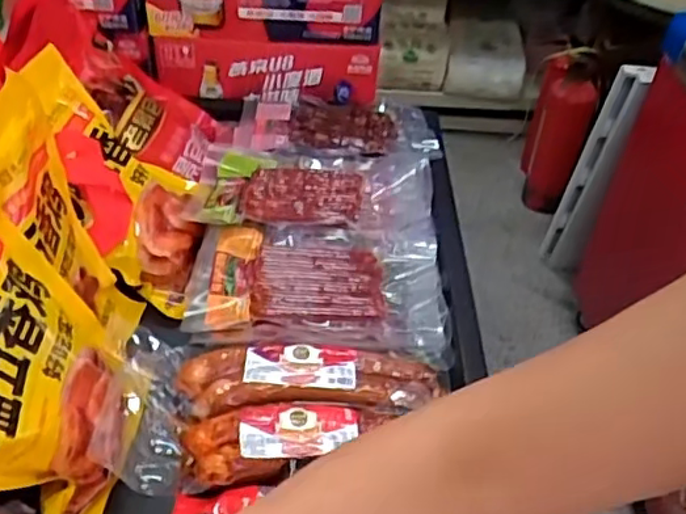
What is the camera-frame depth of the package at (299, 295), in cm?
79.0
